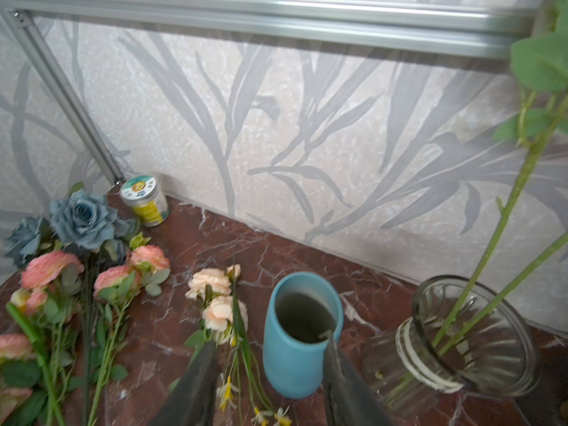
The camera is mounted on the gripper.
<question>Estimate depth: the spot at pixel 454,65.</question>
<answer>roughly 27.7 centimeters</answer>
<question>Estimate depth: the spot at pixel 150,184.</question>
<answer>roughly 52.7 centimeters</answer>
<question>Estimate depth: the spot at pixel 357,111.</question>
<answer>roughly 34.6 centimeters</answer>
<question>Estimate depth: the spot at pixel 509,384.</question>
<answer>roughly 20.5 centimeters</answer>
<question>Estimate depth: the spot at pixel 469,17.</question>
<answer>roughly 22.7 centimeters</answer>
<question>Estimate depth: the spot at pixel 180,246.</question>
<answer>roughly 52.7 centimeters</answer>
